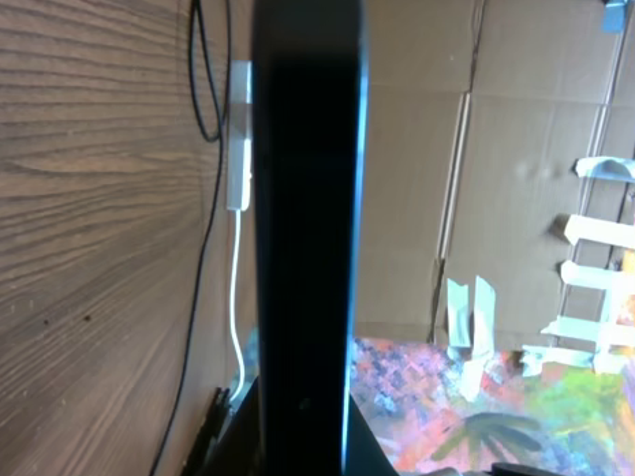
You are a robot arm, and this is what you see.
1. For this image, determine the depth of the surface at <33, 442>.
21.5 centimetres
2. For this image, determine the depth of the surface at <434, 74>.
98.9 centimetres
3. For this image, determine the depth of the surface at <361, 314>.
111.0 centimetres
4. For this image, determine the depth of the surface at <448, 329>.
112.2 centimetres
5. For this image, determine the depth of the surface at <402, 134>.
101.3 centimetres
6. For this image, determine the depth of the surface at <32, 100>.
19.3 centimetres
